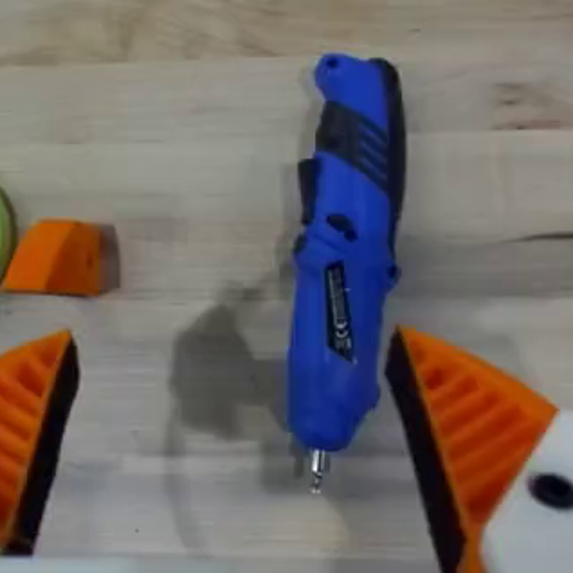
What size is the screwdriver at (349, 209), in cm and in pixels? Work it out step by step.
Physical size ≈ 19.9 cm
Edges: (335, 450), (358, 58)
Size in pixels = √((358 - 335)² + (450 - 58)²) = 393 px
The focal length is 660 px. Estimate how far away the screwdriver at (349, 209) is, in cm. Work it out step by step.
Distance = focal length × physical size / size in pixels = 660 × 19.9 / 393 = 33.4 cm
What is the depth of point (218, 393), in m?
0.375
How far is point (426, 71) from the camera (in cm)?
36.3
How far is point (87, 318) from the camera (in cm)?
38.2
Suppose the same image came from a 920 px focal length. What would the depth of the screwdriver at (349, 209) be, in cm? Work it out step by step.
Distance = focal length × physical size / size in pixels = 920 × 19.9 / 393 = 46.6 cm
